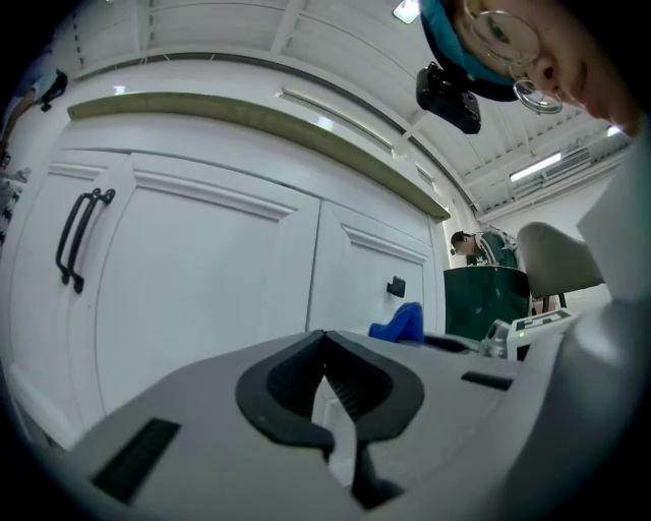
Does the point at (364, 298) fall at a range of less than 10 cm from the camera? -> no
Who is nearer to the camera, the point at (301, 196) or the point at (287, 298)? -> The point at (287, 298) sits closer.
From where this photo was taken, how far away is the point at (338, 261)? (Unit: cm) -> Depth: 20.3 cm.
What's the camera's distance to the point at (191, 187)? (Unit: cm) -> I'd estimate 13.9 cm.
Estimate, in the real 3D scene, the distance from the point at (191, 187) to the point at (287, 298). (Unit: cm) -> I'd say 17.4 cm.
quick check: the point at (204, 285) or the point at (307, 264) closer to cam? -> That's the point at (204, 285).
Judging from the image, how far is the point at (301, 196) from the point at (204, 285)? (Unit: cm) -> About 15.8 cm.
